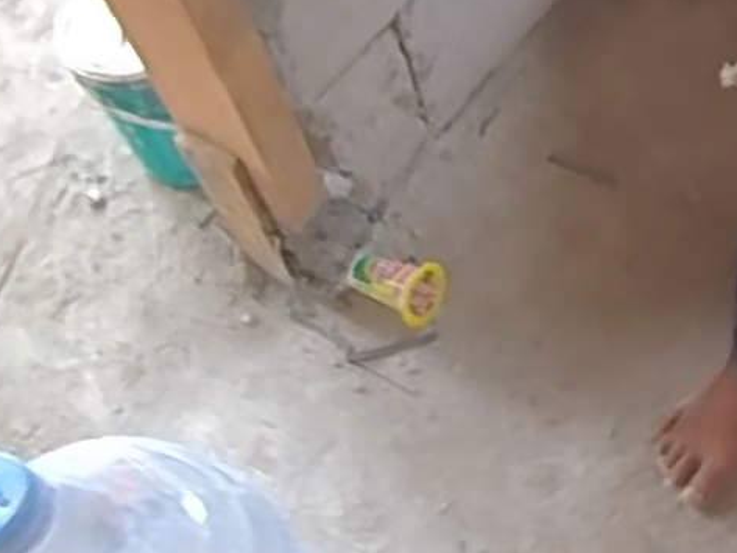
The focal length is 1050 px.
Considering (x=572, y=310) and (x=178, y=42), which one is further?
(x=572, y=310)

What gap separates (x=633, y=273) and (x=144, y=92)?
1.832 feet

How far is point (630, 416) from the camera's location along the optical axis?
103.7 centimetres

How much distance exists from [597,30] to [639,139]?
0.154m

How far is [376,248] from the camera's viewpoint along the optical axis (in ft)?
3.905

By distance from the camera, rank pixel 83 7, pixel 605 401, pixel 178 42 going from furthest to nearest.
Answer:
pixel 83 7 → pixel 605 401 → pixel 178 42

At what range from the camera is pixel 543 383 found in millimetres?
1087

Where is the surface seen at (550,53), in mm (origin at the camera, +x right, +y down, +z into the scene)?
(227, -273, 1284)

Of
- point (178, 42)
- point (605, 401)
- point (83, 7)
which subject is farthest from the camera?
point (83, 7)

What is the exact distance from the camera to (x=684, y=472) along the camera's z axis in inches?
37.81

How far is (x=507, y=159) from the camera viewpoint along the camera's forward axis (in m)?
1.248

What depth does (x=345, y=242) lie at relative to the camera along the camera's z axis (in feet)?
3.832

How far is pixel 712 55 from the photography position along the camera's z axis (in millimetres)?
1235

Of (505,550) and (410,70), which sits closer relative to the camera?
(505,550)

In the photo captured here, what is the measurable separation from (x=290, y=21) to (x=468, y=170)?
1.131ft

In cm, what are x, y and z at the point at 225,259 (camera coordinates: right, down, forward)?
(-15.0, -1.8, 121.9)

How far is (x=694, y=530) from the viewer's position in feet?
3.047

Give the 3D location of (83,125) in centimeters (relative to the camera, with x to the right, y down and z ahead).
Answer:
(-33.2, -18.1, 137.2)

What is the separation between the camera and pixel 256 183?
1043mm

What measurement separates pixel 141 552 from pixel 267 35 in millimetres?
464

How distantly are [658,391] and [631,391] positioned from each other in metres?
0.028

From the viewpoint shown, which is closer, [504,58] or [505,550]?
[505,550]

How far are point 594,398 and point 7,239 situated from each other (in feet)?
2.269
